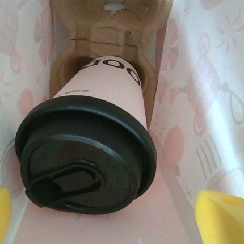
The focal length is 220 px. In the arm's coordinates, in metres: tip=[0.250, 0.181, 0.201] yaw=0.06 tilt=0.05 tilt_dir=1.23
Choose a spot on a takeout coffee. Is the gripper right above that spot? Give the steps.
Takeout coffee: at (88, 152)
Going straight down, the gripper lands at: (102, 162)
Gap right in the picture ≈ -0.008 m
Gap up in the picture ≈ 0.005 m
Picture right, in the arm's axes = (cos(yaw), sin(yaw)) = (cos(0.06), sin(0.06)) = (0.998, 0.060)
Picture up, in the arm's axes = (-sin(yaw), cos(yaw)) = (-0.060, 0.998)
Move = gap right × picture right + gap up × picture up = -0.008 × (0.998, 0.060) + 0.005 × (-0.060, 0.998) = (-0.008, 0.005) m
Goal = tip + move = (0.250, 0.181) + (-0.008, 0.005) = (0.242, 0.186) m
Length of the move = √((-0.008)² + 0.005²) = 0.009 m
Lined up (within 0.02 m)? 0.009 < 0.02, so yes
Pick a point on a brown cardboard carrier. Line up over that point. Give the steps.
Brown cardboard carrier: at (108, 10)
Going straight down, the gripper lands at: (102, 162)
Gap right in the picture ≈ 0.008 m
Gap up in the picture ≈ 0.082 m
Picture right, in the arm's axes = (cos(yaw), sin(yaw)) = (cos(0.06), sin(0.06)) = (0.998, 0.060)
Picture up, in the arm's axes = (-sin(yaw), cos(yaw)) = (-0.060, 0.998)
Move = gap right × picture right + gap up × picture up = 0.008 × (0.998, 0.060) + 0.082 × (-0.060, 0.998) = (0.003, 0.082) m
Goal = tip + move = (0.250, 0.181) + (0.003, 0.082) = (0.253, 0.263) m
Length of the move = √(0.003² + 0.082²) = 0.082 m
Lined up before moving (within 0.02 m)? 0.082 ≥ 0.02, so no
